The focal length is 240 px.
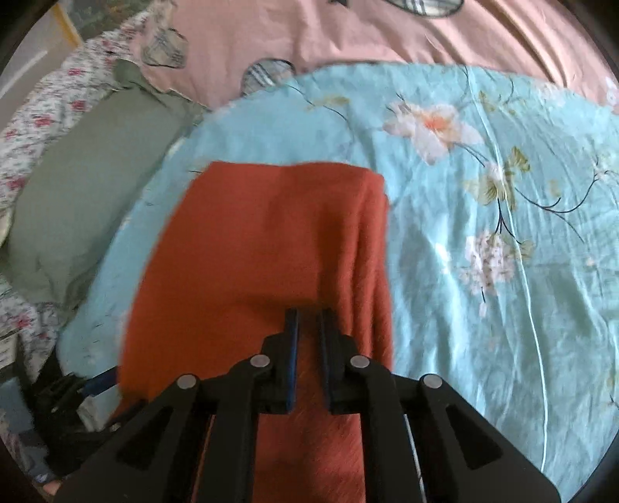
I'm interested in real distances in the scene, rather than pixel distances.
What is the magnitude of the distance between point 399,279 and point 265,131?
0.268 meters

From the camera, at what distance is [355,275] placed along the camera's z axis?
12.2 centimetres

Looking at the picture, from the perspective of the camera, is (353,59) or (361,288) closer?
(361,288)

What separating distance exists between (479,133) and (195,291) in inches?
11.82

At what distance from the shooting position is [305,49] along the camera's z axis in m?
0.282

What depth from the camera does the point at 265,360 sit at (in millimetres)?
78

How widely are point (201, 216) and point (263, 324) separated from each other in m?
0.122

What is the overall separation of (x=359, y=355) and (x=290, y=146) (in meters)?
0.250

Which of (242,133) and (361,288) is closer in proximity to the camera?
(361,288)

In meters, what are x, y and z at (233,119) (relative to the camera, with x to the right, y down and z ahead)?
(-0.130, -0.240, 0.359)

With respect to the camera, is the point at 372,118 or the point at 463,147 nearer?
the point at 463,147

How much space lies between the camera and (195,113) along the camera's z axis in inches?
17.55

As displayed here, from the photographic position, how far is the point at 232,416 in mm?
52

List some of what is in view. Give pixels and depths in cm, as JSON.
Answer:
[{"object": "pale-blue floral sheet", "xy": [483, 270], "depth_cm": 13.6}, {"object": "folded rust-orange knit garment", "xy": [264, 247], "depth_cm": 16.0}]

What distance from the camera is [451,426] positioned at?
4.4cm

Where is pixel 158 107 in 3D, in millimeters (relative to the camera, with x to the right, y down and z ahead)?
(-349, -346, 400)

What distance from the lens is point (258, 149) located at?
28.6 cm

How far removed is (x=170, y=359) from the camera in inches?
5.35
